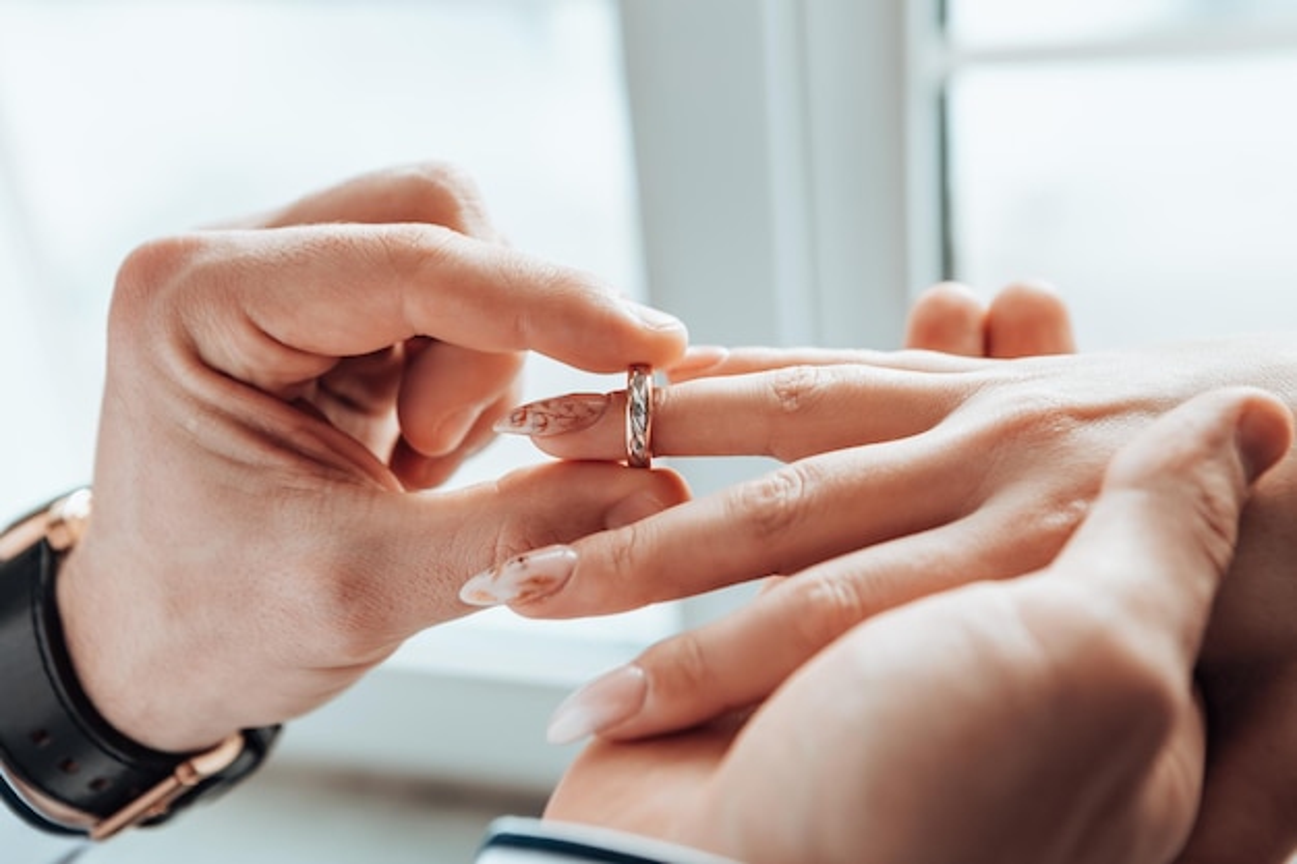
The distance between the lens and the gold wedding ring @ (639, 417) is 17.3 inches.
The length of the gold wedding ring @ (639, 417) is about 0.8 inches.
